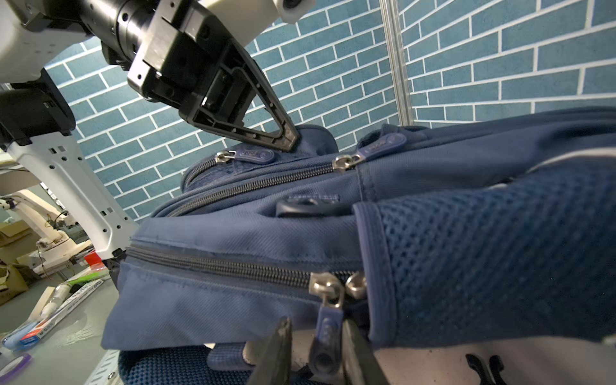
What's the camera's distance to pixel (x=496, y=13)? Give it in centimeters.
around 40.2 centimeters
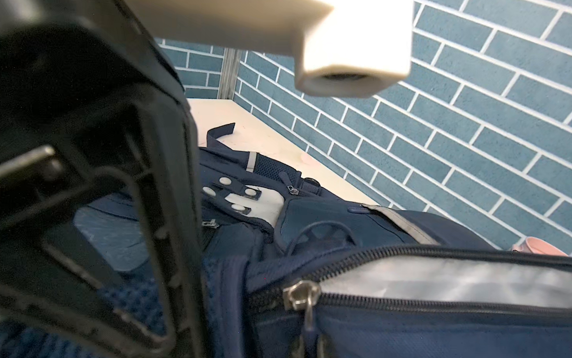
What's the camera's distance to pixel (x=349, y=44)? Give it in centimeters.
around 7.2 centimeters
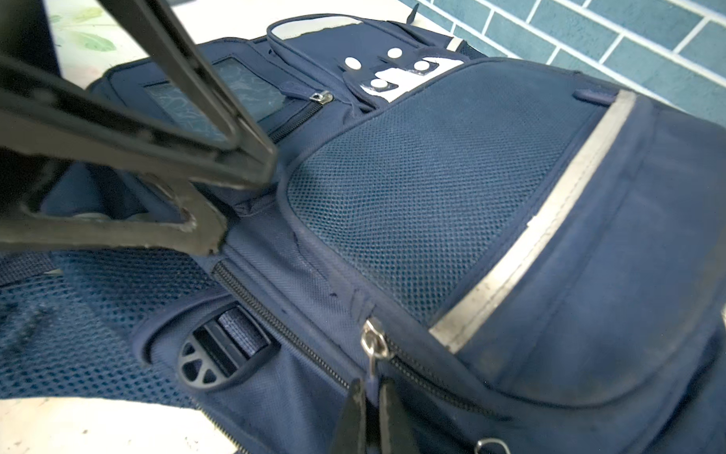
What's the camera's distance to pixel (x=122, y=416)? Give it in centimeters.
around 13.7 centimeters
